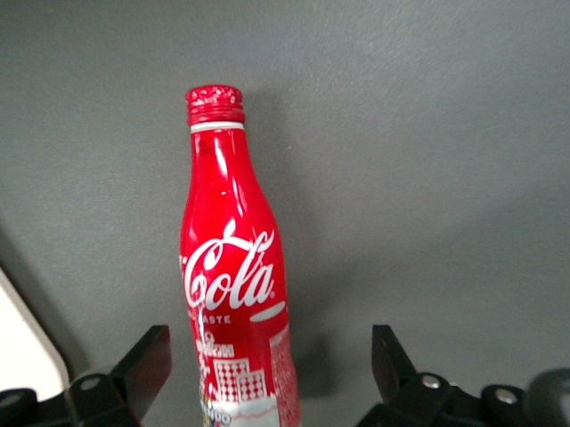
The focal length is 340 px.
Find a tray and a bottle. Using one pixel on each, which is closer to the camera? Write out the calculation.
Tray: at (22, 357), depth ≈ 21.3 cm
Bottle: at (232, 277), depth ≈ 15.2 cm
Depths: 15.2 < 21.3
Closer to the camera: bottle
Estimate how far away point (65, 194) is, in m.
0.21
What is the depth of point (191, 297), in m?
0.16
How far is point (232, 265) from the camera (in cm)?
15.2
